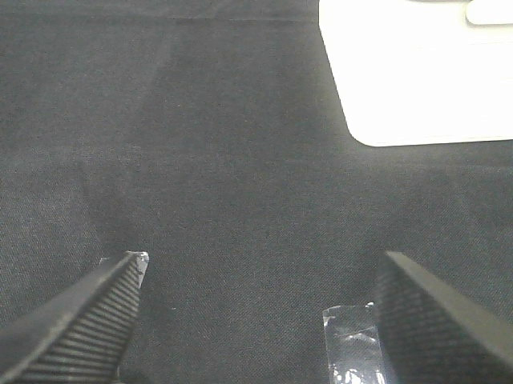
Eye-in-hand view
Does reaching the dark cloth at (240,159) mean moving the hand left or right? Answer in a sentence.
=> To line up with the dark cloth at (240,159), the gripper must shift left.
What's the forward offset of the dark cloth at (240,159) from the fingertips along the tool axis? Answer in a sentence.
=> The axial distance from the jaws to the dark cloth at (240,159) is 34.8 cm.
